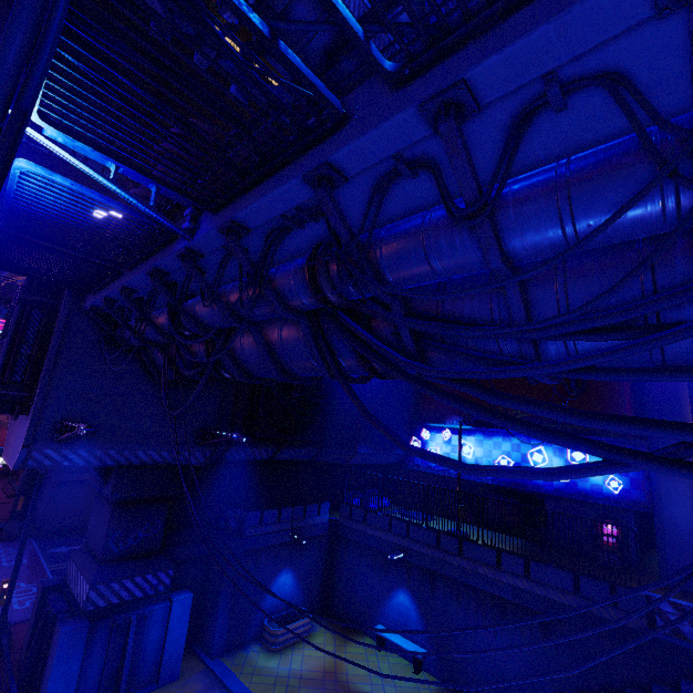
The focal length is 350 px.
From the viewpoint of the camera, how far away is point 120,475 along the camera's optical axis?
40.1ft

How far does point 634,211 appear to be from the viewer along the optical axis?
2857 millimetres

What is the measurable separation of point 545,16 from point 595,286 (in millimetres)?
2387

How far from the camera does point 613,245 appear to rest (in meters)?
3.64

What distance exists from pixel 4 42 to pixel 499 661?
59.8ft

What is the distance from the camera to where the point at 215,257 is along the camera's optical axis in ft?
21.5

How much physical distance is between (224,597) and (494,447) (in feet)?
50.6

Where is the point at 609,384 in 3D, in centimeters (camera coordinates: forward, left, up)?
(1823, -1344, -194)

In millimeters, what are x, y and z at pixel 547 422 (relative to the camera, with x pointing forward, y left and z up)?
(19702, -11096, -4183)

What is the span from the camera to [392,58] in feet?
11.9

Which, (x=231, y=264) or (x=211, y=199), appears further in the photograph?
(x=231, y=264)

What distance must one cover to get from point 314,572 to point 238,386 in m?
10.1

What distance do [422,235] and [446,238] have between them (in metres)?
0.30

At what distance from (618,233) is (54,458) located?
47.0 ft

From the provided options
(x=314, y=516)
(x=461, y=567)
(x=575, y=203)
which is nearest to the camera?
(x=575, y=203)

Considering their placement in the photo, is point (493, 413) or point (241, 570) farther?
point (241, 570)

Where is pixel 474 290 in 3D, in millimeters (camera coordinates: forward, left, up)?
(2868, -1031, 453)

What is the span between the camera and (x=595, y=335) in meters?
3.46

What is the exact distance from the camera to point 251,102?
75253mm

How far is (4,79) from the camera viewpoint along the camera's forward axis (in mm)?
1709

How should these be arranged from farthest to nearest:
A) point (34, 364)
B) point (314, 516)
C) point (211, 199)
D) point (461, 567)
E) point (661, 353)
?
point (314, 516)
point (461, 567)
point (34, 364)
point (211, 199)
point (661, 353)

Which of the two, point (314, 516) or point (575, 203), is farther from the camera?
point (314, 516)

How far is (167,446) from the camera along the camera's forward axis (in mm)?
12776
